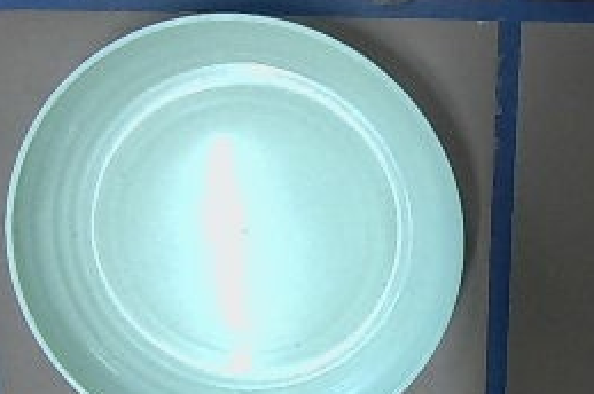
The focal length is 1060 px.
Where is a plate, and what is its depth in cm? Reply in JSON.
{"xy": [228, 227], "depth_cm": 48.8}
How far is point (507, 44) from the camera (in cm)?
48.0
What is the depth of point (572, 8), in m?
0.478
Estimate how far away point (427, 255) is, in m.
0.488
